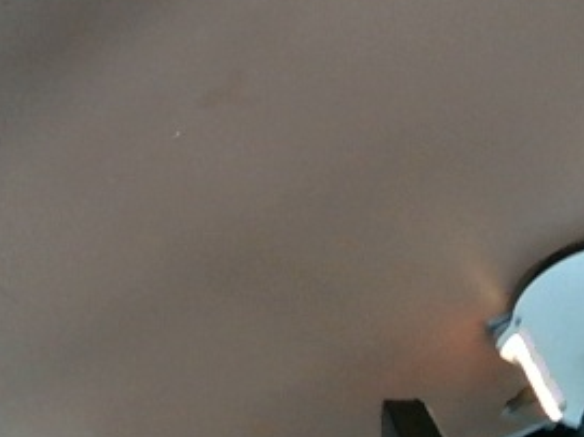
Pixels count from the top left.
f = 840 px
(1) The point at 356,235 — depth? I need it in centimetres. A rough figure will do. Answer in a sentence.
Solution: In this image, the depth of the point at 356,235 is roughly 68 cm.
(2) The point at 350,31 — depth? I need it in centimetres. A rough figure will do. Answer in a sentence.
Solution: In this image, the depth of the point at 350,31 is roughly 53 cm.
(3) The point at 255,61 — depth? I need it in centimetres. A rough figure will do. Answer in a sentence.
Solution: In this image, the depth of the point at 255,61 is roughly 54 cm.
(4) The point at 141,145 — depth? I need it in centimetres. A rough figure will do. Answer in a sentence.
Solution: In this image, the depth of the point at 141,145 is roughly 57 cm.
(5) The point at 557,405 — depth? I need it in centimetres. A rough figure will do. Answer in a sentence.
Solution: In this image, the depth of the point at 557,405 is roughly 72 cm.
